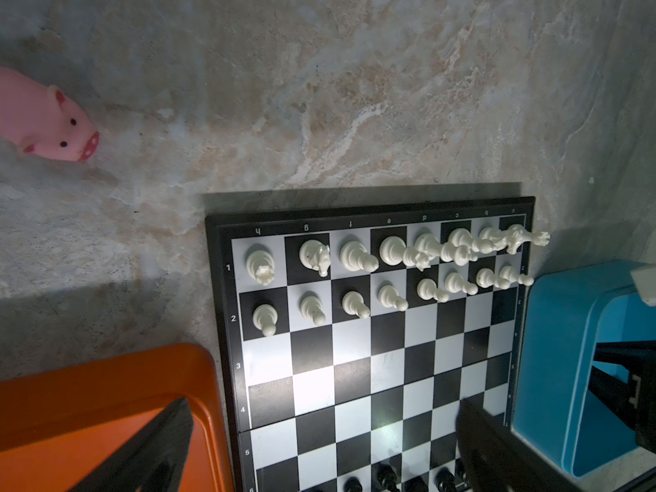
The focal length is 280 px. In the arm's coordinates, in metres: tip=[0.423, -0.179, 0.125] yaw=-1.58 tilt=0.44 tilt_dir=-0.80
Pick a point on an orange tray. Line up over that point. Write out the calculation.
Orange tray: pixel (23, 433)
Spot straight below the gripper: (276, 314)
Error right in the picture ~ -0.117 m
Error up in the picture ~ -0.027 m
Picture right, in the arm's axes = (cos(yaw), sin(yaw)) = (cos(-1.58), sin(-1.58)) = (-0.009, -1.000)
Picture up, in the arm's axes = (-sin(yaw), cos(yaw)) = (1.000, -0.009)
Move = error right * picture right + error up * picture up = -0.117 * (-0.009, -1.000) + (-0.027) * (1.000, -0.009) = (-0.026, 0.117) m
New position = tip + move = (0.423, -0.179) + (-0.026, 0.117) = (0.397, -0.062) m
Distance to move = sqrt((-0.026)**2 + 0.117**2) = 0.120 m
Lined up to begin with (within 0.02 m)? 0.120 >= 0.02, so no
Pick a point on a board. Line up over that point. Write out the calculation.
Board: pixel (343, 395)
Spot straight below the gripper: (276, 314)
Error right in the picture ~ 0.053 m
Error up in the picture ~ -0.073 m
Picture right, in the arm's axes = (cos(yaw), sin(yaw)) = (cos(-1.58), sin(-1.58)) = (-0.009, -1.000)
Picture up, in the arm's axes = (-sin(yaw), cos(yaw)) = (1.000, -0.009)
Move = error right * picture right + error up * picture up = 0.053 * (-0.009, -1.000) + (-0.073) * (1.000, -0.009) = (-0.073, -0.052) m
New position = tip + move = (0.423, -0.179) + (-0.073, -0.052) = (0.350, -0.231) m
Distance to move = sqrt((-0.073)**2 + (-0.052)**2) = 0.090 m
Lined up to begin with (within 0.02 m)? 0.090 >= 0.02, so no
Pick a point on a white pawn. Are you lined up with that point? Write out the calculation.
White pawn: pixel (390, 298)
Spot straight below the gripper: (276, 314)
Error right in the picture ~ 0.087 m
Error up in the picture ~ 0.001 m
Picture right, in the arm's axes = (cos(yaw), sin(yaw)) = (cos(-1.58), sin(-1.58)) = (-0.009, -1.000)
Picture up, in the arm's axes = (-sin(yaw), cos(yaw)) = (1.000, -0.009)
Move = error right * picture right + error up * picture up = 0.087 * (-0.009, -1.000) + 0.001 * (1.000, -0.009) = (0.000, -0.087) m
New position = tip + move = (0.423, -0.179) + (0.000, -0.087) = (0.423, -0.266) m
Distance to move = sqrt(0.000**2 + (-0.087)**2) = 0.087 m
Lined up (within 0.02 m)? 0.087 >= 0.02, so no
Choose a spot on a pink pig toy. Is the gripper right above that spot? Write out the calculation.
Pink pig toy: pixel (18, 108)
Spot straight below the gripper: (276, 314)
Error right in the picture ~ -0.112 m
Error up in the picture ~ 0.106 m
Picture right, in the arm's axes = (cos(yaw), sin(yaw)) = (cos(-1.58), sin(-1.58)) = (-0.009, -1.000)
Picture up, in the arm's axes = (-sin(yaw), cos(yaw)) = (1.000, -0.009)
Move = error right * picture right + error up * picture up = -0.112 * (-0.009, -1.000) + 0.106 * (1.000, -0.009) = (0.107, 0.111) m
New position = tip + move = (0.423, -0.179) + (0.107, 0.111) = (0.530, -0.068) m
Distance to move = sqrt(0.107**2 + 0.111**2) = 0.154 m
Lined up (within 0.02 m)? 0.154 >= 0.02, so no
